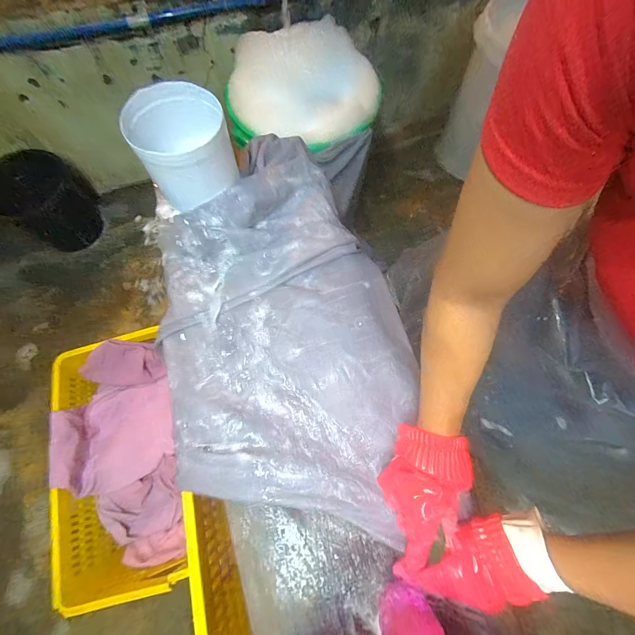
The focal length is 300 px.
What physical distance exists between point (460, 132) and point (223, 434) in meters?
1.475

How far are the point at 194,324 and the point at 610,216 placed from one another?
0.528 meters

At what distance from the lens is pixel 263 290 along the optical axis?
1.735 ft

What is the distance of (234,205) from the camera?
542 mm

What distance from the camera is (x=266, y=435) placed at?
0.460 metres

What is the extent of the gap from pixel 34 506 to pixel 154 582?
61.6cm

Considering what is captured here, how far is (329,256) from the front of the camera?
54.1 cm

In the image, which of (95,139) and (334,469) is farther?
(95,139)

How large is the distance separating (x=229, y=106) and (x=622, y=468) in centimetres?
110.9

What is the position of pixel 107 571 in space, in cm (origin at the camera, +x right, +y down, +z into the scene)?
(-52.9, 63.8, 76.3)

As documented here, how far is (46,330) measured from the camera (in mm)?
1192

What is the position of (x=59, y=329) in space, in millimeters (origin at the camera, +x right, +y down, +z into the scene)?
(-1027, 47, 1209)

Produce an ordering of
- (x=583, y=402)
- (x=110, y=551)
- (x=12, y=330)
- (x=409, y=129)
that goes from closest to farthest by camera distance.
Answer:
(x=583, y=402), (x=110, y=551), (x=12, y=330), (x=409, y=129)

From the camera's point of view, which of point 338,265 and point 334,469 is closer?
point 334,469

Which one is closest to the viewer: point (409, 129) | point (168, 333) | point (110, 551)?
point (168, 333)

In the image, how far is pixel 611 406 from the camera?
320 millimetres

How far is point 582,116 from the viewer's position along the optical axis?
157 mm

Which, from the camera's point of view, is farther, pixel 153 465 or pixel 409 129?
pixel 409 129

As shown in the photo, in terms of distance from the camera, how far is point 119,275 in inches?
48.01

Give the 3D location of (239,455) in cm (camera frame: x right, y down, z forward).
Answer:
(-11.5, 20.2, 44.4)

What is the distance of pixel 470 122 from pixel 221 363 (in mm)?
1420

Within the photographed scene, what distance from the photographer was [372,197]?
143.4cm

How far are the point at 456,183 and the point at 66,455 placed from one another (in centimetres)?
163.5
